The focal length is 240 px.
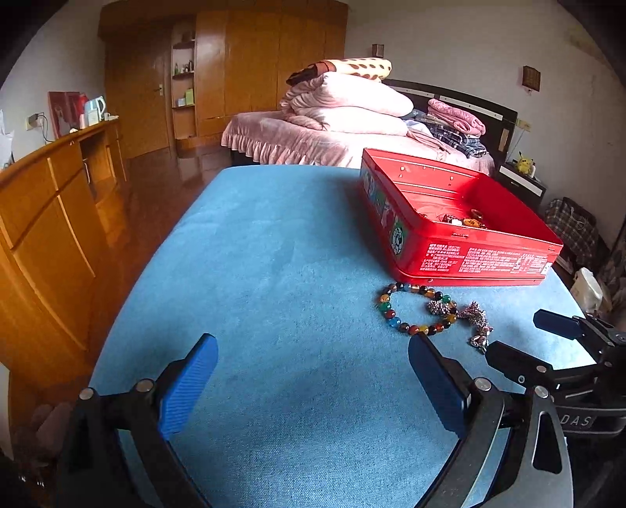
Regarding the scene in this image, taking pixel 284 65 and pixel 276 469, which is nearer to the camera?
pixel 276 469

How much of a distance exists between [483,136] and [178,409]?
2812mm

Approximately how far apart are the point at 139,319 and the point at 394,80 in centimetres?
349.4

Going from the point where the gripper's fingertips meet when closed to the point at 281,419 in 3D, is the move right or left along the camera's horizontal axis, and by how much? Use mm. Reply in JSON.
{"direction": "left", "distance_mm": 18}

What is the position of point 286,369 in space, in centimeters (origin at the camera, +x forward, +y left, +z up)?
(14.4, 1.7, -6.6)

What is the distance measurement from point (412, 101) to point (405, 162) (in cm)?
285.2

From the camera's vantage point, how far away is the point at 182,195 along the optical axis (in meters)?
1.567

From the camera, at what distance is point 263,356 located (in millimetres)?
149

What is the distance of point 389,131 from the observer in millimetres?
1177

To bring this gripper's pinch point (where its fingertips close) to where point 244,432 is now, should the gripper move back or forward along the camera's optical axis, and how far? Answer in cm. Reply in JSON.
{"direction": "back", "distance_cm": 2.2}

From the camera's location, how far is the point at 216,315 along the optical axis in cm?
17.1

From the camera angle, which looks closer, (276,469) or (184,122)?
(276,469)

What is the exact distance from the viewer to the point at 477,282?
8.21 inches

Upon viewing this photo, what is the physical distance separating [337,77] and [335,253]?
1062mm

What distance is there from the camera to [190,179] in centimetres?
181.7

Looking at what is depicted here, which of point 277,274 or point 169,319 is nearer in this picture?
point 169,319

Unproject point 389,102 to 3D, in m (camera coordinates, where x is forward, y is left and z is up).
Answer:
(1.055, -0.422, 0.906)

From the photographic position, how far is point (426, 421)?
0.381 ft

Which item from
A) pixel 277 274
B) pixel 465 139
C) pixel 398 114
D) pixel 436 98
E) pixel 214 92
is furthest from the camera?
pixel 214 92

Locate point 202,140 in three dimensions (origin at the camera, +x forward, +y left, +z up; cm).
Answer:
(266.3, 148.7, 169.9)

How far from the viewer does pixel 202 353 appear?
0.296 ft

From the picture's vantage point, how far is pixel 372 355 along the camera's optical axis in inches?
6.10

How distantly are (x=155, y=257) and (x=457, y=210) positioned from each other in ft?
1.465

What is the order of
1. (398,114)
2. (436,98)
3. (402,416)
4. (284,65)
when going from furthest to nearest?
(284,65) > (436,98) > (398,114) > (402,416)

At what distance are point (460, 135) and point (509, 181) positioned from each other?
0.684 meters

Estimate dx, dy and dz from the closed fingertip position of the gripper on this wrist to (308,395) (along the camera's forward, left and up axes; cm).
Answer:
(0.1, 0.3, -4.4)

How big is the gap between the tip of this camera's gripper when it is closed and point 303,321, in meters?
0.045
